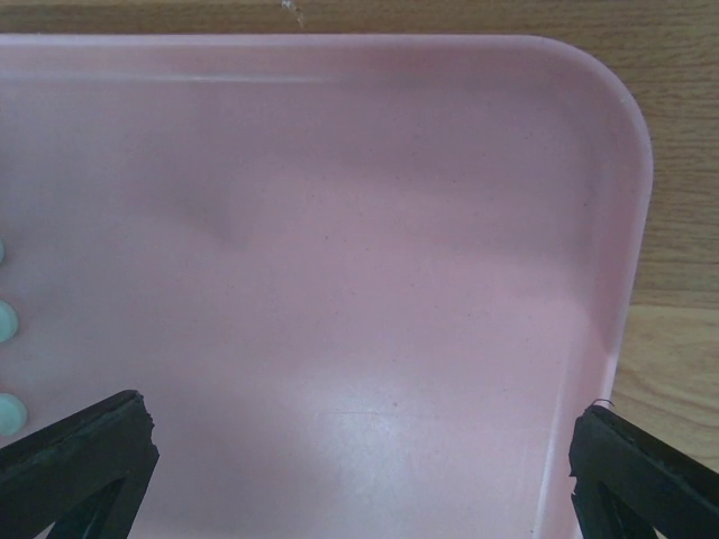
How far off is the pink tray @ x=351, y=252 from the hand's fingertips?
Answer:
roughly 0.053 m
